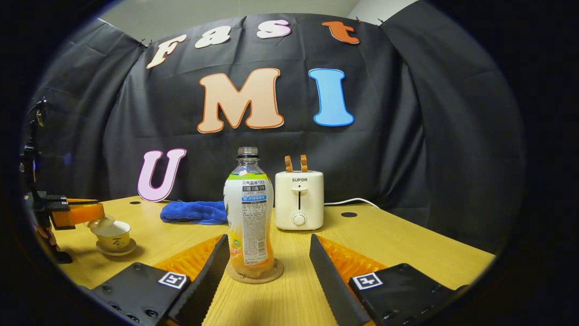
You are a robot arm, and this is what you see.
The estimated depth of the coaster at x=275, y=272 from the camera is 0.167 m.
The z-distance from the camera to pixel x=169, y=224 is 0.299 m.
By my estimate, pixel x=329, y=181 is 0.519 m from the camera.
Of pixel x=167, y=209 and pixel x=174, y=233, the one in front from the camera's view is pixel x=174, y=233.
Relative to the camera, pixel x=278, y=50 sits at a depth of 0.550 m.
From the lens, pixel x=351, y=73 is about 0.521 m away.
